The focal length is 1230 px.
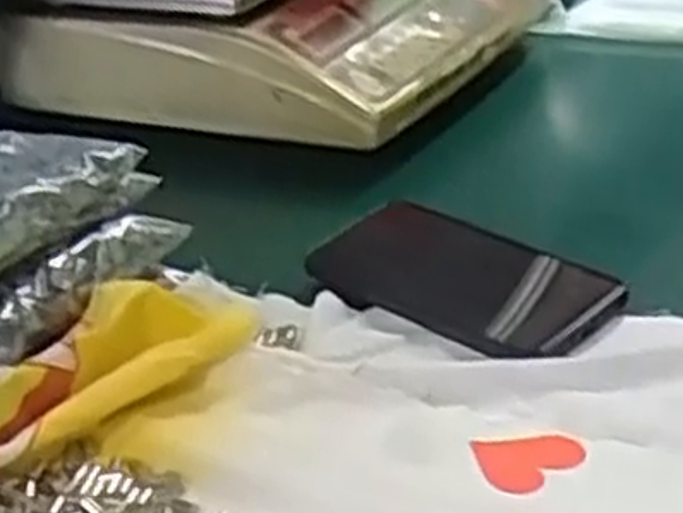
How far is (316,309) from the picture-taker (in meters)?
0.642

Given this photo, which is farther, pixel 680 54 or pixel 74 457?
pixel 680 54

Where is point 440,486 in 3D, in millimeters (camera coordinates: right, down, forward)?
(40, 94, 498)

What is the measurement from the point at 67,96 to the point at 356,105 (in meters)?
0.231

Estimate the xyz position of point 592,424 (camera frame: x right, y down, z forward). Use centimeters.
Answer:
(10.6, 7.1, 51.3)

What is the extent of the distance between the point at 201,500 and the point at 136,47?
0.408m

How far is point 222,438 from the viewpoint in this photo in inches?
21.21

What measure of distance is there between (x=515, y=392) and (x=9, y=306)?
0.234m

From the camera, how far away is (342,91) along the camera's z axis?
30.44 inches

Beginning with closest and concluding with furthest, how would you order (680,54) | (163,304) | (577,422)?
(577,422) < (163,304) < (680,54)

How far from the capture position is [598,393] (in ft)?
1.747

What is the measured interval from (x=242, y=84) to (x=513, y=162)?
26.0 centimetres

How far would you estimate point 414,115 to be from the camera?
2.613ft

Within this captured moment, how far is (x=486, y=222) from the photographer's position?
0.963 metres

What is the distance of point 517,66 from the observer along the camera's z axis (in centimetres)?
96.0

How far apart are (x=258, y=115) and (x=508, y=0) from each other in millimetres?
241

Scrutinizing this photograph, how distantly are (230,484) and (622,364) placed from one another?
18.0 centimetres

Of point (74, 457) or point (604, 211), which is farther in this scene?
point (604, 211)

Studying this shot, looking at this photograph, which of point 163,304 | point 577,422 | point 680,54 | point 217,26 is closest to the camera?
point 577,422

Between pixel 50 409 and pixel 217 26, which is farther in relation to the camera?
pixel 217 26

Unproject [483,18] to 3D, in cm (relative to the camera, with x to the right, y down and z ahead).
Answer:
(10.1, -16.9, 89.7)

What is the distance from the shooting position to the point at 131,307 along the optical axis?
0.571 meters

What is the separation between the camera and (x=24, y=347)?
0.570 metres
